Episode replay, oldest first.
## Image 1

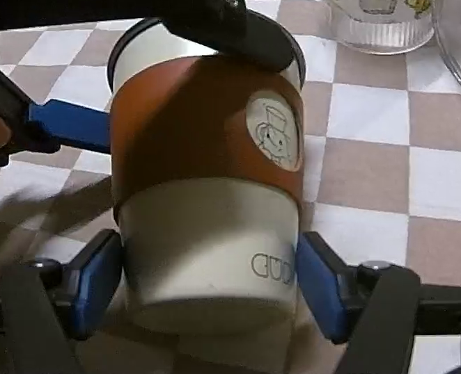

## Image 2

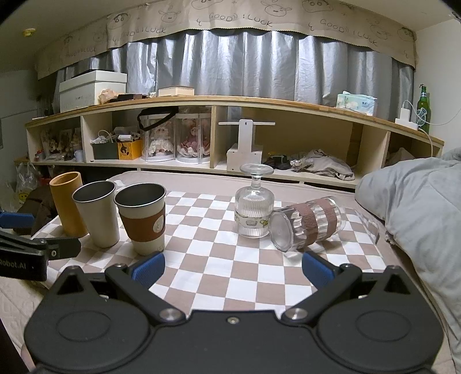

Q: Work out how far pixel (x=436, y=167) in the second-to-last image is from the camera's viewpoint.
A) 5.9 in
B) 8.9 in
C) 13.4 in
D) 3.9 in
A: B)
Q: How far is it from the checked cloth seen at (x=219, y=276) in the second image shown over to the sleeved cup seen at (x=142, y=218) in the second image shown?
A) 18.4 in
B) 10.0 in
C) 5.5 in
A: C)
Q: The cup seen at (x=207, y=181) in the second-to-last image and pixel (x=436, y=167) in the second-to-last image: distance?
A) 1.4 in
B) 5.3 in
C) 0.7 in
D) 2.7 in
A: B)
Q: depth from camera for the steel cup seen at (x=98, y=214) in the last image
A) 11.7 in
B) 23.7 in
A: A)
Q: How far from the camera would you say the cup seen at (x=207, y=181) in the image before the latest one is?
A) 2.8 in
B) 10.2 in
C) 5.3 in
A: C)
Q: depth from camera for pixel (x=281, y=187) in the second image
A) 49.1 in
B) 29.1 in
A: B)
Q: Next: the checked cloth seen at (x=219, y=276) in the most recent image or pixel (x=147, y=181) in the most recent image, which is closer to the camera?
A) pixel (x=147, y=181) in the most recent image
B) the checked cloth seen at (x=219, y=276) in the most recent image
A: B)
